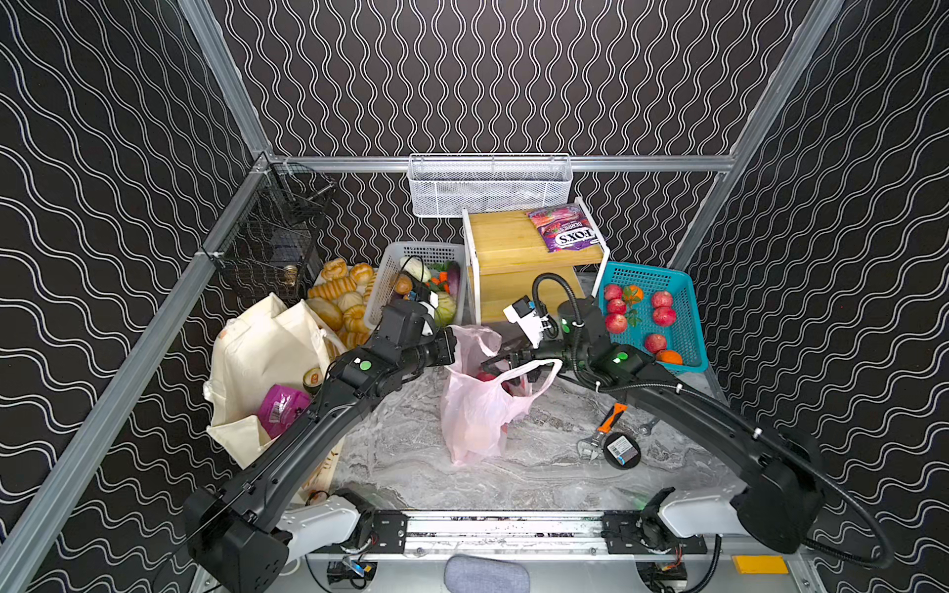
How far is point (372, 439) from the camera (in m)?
0.887
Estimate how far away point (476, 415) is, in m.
0.701
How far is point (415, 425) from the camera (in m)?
0.904
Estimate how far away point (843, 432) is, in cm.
65.2
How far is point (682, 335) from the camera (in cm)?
101.0
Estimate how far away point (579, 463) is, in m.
0.854
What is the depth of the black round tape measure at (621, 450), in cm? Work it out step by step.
Edge pixels: (621, 431), (621, 469)
Real span ≈ 8.4 cm
Span in pixels = 469 - 431 = 38 px
Focal length ≈ 370 px
Depth = focal length × real span / span in pixels = 370 × 8.4 / 38 = 81.8 cm
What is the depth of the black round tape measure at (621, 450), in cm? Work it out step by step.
Edge pixels: (602, 450), (640, 450)
Real span ≈ 8.8 cm
Span in pixels = 640 - 602 = 38 px
Depth = focal length × real span / span in pixels = 370 × 8.8 / 38 = 85.7 cm
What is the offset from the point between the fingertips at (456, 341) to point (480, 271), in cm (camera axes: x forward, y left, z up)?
1.1, -5.0, 14.6
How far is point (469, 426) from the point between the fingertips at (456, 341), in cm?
17.1
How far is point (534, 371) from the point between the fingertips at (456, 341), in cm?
20.7
